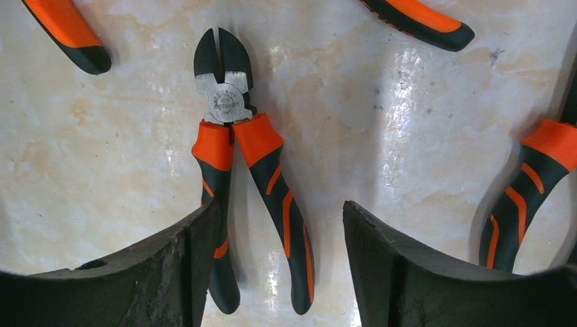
<question>The point at (382,191) from the point at (154,33), distance (metres)? Number only.</question>
<answer>0.139</answer>
<question>Work out how far the point at (81,189) is from the camera's viewpoint. Measure in metres. Number only.</question>
<answer>0.183</answer>
<question>How long would a straight line from the point at (26,238) to the point at (169,184) be (metres)? Number only.</question>
<answer>0.128</answer>
<question>Give me the direct distance from the point at (140,296) to the point at (81,189). Measure in metres. Number only.</question>
<answer>0.151</answer>
<question>The point at (154,33) — depth (metres)? Number only.</question>
<answer>0.140</answer>
<question>Judging by depth only, is the point at (169,300) nearer to the viewer than the point at (382,191)? (yes/no)</question>
<answer>yes</answer>
<question>From the camera, how far is the point at (26,238) (metres)? Number only.</question>
<answer>0.206</answer>
<question>Is the point at (140,296) at less than 0.03m from the camera? (yes/no)</question>
<answer>no</answer>
